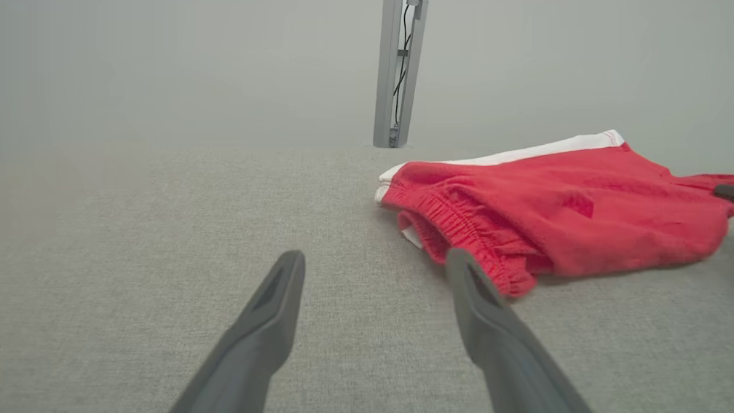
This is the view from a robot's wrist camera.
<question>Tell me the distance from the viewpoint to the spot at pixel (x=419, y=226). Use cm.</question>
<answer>23.1 centimeters.</answer>
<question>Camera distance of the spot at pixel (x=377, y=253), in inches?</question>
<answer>9.4 inches.</answer>
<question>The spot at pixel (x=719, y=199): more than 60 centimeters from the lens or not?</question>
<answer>No.</answer>
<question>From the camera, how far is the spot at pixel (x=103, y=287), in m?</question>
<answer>0.207 meters.</answer>
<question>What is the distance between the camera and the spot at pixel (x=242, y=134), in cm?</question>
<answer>70.7 centimeters.</answer>
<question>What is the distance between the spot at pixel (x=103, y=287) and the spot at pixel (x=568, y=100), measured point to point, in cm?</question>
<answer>77.9 centimeters.</answer>
